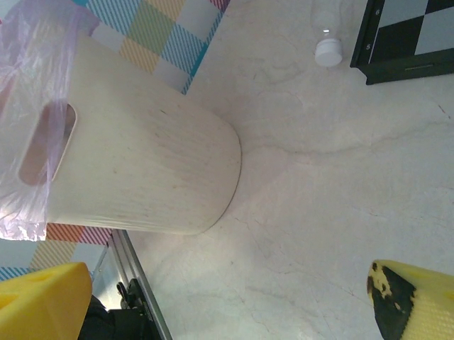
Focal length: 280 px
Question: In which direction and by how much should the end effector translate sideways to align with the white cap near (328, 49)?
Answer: 12.1 cm right

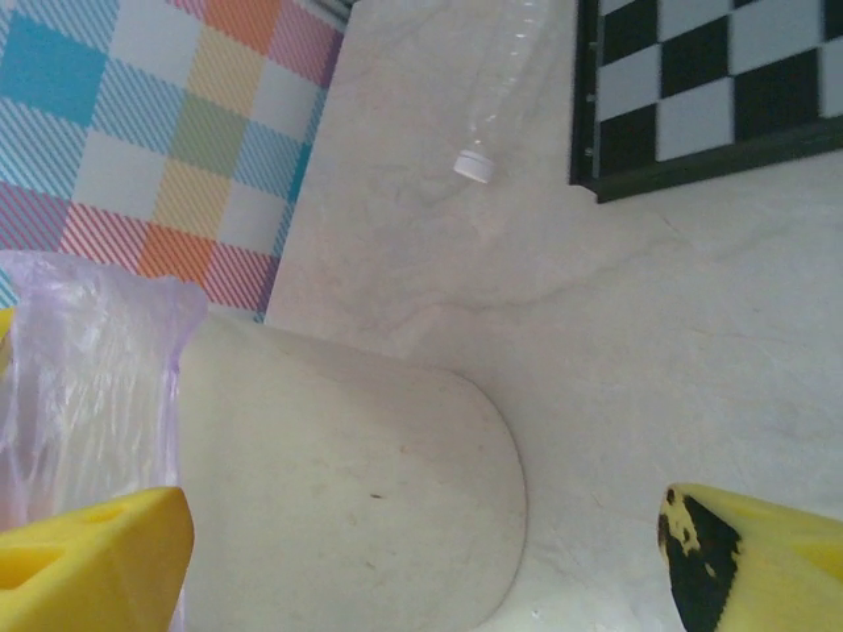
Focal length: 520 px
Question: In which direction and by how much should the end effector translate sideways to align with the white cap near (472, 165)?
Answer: 4.6 cm right

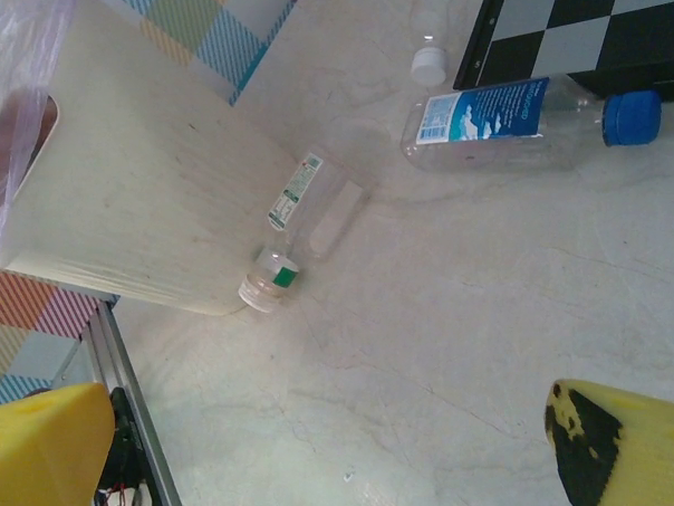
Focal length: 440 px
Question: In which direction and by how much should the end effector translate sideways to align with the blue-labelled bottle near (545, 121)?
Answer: 13.5 cm right

